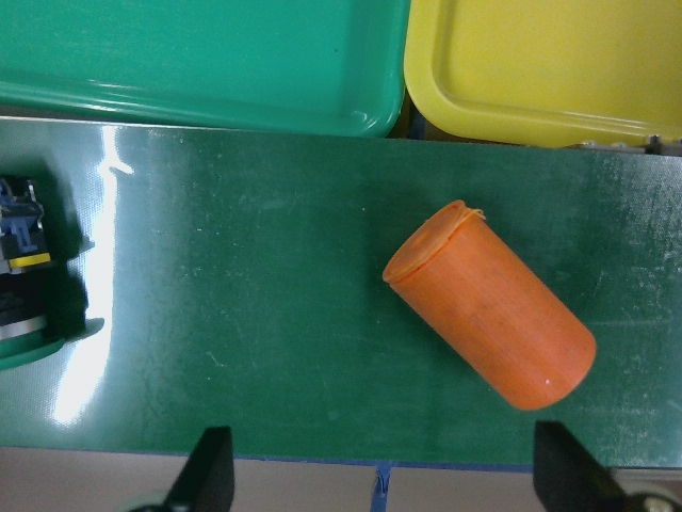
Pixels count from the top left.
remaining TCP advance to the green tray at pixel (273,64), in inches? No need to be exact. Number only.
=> 5
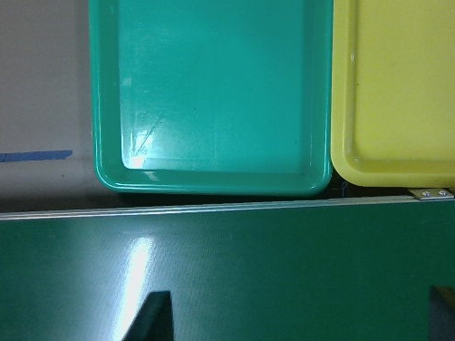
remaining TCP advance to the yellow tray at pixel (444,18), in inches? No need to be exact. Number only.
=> 12
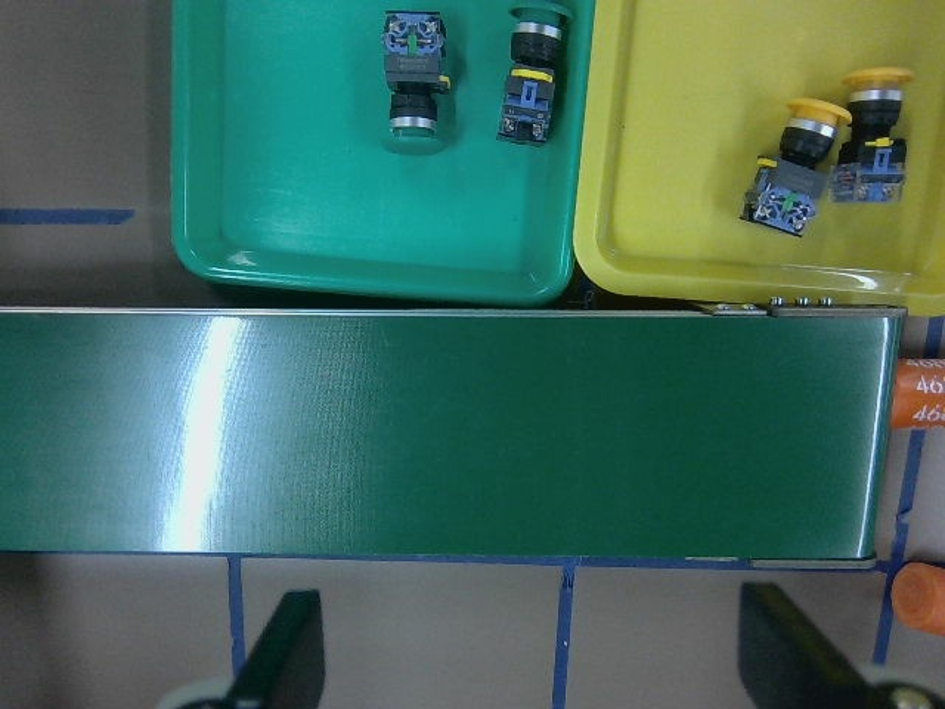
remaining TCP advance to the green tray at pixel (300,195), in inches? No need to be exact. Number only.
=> 12
